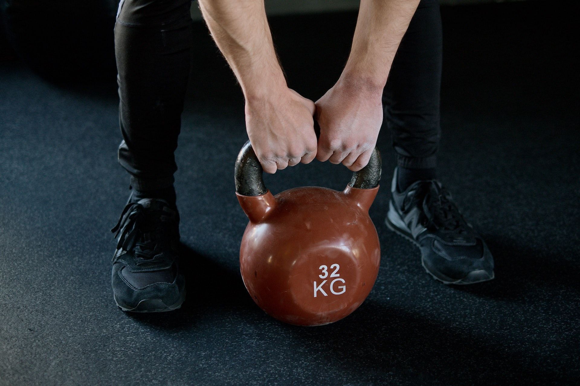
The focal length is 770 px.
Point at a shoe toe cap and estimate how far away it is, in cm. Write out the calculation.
Location: (458, 261)
Endpoints: (422, 256), (493, 267)
Size in pixels = √((493 - 422)² + (267 - 256)²) = 72 px
Real size ≈ 11.1 cm
Depth = focal length · real size / size in pixels = 770 · 11.1 / 72 = 118.7 cm
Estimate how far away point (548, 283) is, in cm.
118.9
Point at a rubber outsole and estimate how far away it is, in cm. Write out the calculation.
Location: (431, 269)
Endpoints: (384, 223), (486, 280)
Size in pixels = √((486 - 384)² + (280 - 223)²) = 117 px
Real size ≈ 18.1 cm
Depth = focal length · real size / size in pixels = 770 · 18.1 / 117 = 119.1 cm
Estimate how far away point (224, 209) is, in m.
1.399
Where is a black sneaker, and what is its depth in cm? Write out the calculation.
Location: (439, 233)
Endpoints: (393, 176), (482, 280)
Size in pixels = √((482 - 393)² + (280 - 176)²) = 137 px
Real size ≈ 22.2 cm
Depth = focal length · real size / size in pixels = 770 · 22.2 / 137 = 124.8 cm
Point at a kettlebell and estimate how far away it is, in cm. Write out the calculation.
Location: (308, 243)
Endpoints: (249, 141), (336, 320)
Size in pixels = √((336 - 249)² + (320 - 141)²) = 199 px
Real size ≈ 26.9 cm
Depth = focal length · real size / size in pixels = 770 · 26.9 / 199 = 104.1 cm
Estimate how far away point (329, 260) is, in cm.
101.9
